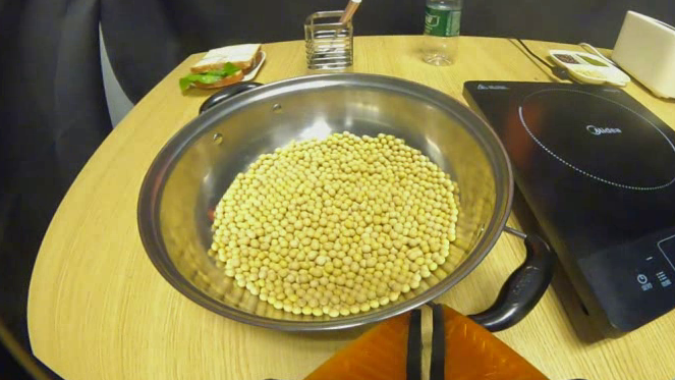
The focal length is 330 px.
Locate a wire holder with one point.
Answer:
[329, 41]

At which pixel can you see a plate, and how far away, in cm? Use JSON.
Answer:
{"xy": [257, 69], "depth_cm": 52.9}

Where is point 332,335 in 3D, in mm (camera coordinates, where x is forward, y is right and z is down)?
(199, -9, 110)

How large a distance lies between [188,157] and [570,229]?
1.009 feet

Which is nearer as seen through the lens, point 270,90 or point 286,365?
point 286,365

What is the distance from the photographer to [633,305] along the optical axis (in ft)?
0.412

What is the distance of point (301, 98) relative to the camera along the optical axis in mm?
314

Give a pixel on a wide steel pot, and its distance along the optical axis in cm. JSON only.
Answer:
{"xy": [397, 110], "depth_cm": 29.7}

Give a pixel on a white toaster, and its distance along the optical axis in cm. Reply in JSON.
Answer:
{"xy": [660, 53], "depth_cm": 32.6}

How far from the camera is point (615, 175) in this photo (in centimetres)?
20.6

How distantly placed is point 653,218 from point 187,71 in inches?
30.70

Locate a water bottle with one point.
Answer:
(442, 8)

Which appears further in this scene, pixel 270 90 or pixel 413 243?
pixel 270 90

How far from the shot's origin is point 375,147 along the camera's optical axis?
30.3cm

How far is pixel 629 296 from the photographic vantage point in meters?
0.130

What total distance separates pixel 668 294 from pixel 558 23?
2.616 feet

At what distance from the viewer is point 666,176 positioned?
0.190m

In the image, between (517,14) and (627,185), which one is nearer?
(627,185)

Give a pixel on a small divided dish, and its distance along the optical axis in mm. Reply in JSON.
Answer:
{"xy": [585, 67], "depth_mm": 446}

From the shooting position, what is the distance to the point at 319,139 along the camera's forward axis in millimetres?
324

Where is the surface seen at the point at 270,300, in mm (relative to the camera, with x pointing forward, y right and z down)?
(205, -48, 82)

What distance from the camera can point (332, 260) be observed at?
0.750ft

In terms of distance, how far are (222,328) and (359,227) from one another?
0.457ft
